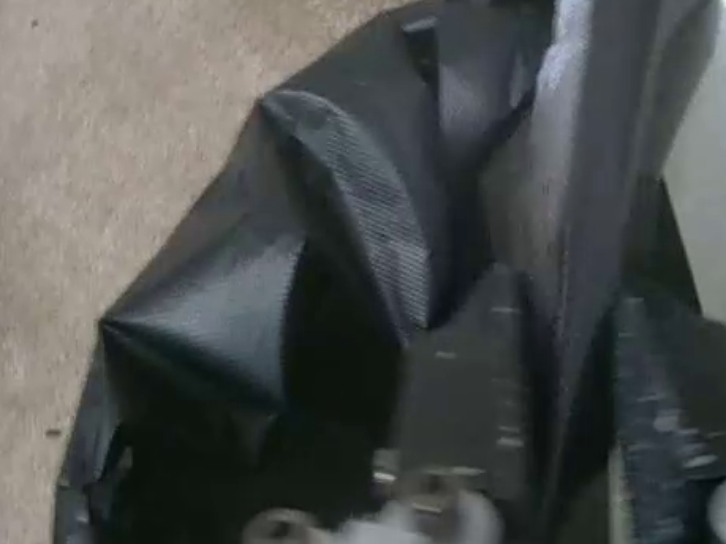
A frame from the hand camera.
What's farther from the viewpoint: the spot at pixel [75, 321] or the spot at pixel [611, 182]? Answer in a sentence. The spot at pixel [75, 321] is more distant.
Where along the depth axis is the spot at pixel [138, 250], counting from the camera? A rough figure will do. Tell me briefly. Maybe 611 millimeters.
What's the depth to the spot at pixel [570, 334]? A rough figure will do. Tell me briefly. Depth: 113 millimeters.
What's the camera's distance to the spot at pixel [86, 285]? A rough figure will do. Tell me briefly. Approximately 616 millimeters.
